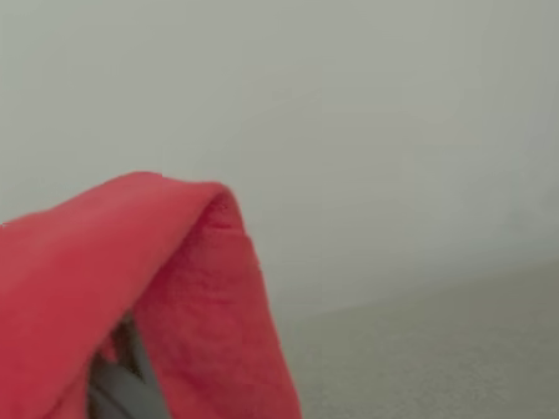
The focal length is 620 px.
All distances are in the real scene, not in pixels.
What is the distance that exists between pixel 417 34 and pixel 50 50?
440 mm

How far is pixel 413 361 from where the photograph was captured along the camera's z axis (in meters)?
0.469

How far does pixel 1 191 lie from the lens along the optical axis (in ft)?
1.988

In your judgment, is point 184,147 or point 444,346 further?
point 184,147

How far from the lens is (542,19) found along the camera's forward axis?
0.897 metres

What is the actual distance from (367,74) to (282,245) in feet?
0.742

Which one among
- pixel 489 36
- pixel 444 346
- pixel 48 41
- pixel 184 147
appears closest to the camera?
pixel 444 346

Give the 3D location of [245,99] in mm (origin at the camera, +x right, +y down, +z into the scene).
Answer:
(-41, -126, 722)

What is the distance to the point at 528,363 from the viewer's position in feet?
1.531

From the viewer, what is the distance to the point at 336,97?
30.76 inches

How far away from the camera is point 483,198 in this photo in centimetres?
95.2

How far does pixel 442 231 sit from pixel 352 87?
10.36 inches

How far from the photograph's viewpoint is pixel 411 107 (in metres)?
0.840

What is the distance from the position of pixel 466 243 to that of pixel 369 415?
596 mm

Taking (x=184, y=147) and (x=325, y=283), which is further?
(x=325, y=283)

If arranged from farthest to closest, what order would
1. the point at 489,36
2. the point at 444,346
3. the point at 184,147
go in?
1. the point at 489,36
2. the point at 184,147
3. the point at 444,346

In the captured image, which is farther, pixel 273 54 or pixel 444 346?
pixel 273 54

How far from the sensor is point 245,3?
2.251ft

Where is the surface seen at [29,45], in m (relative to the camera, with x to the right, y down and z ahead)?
(-0.246, -0.169, 0.579)

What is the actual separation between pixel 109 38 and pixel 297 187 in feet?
0.985

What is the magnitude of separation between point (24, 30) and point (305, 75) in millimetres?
327

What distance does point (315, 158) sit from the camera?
2.603ft

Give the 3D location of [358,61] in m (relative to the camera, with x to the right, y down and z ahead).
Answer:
(0.085, -0.172, 0.782)
